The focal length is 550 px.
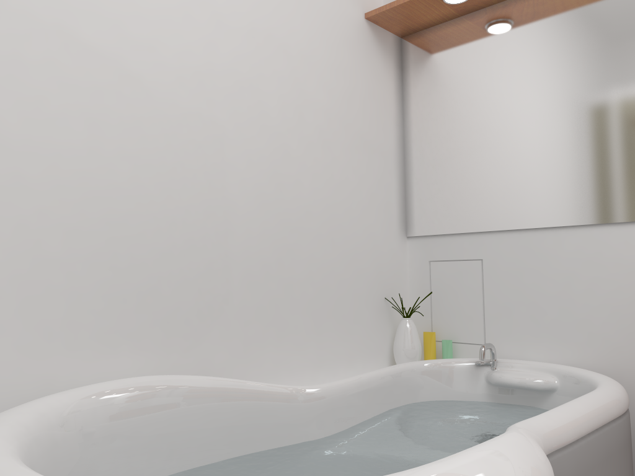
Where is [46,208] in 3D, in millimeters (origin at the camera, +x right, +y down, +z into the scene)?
(-630, -69, 1280)

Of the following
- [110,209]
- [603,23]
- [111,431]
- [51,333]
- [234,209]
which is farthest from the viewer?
[603,23]

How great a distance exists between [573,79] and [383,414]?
1331mm

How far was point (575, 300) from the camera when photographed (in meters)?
1.91

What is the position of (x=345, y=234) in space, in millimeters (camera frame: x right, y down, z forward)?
(107, -13, 2077)

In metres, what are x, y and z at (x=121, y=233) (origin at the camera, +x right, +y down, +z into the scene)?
(-0.50, -0.01, 1.41)

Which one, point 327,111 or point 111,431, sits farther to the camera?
point 327,111

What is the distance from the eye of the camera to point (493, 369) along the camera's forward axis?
1961 mm

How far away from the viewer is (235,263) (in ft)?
5.52

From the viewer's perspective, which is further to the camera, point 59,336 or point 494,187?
point 494,187

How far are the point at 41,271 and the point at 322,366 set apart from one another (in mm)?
1016

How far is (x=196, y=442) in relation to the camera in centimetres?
135

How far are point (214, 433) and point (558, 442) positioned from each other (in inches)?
31.4

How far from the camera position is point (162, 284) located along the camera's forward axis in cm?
149

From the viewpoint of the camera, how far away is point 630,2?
5.97ft

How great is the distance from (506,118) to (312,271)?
0.95 m

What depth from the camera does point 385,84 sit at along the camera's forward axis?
2328 mm

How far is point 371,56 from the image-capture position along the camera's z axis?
7.43 ft

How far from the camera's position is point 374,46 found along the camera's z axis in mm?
2287

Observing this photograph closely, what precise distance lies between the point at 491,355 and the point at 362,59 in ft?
4.10

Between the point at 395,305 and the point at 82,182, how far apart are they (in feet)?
4.52

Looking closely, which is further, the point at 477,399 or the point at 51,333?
the point at 477,399

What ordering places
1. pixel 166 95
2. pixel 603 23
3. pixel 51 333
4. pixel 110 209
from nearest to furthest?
pixel 51 333
pixel 110 209
pixel 166 95
pixel 603 23
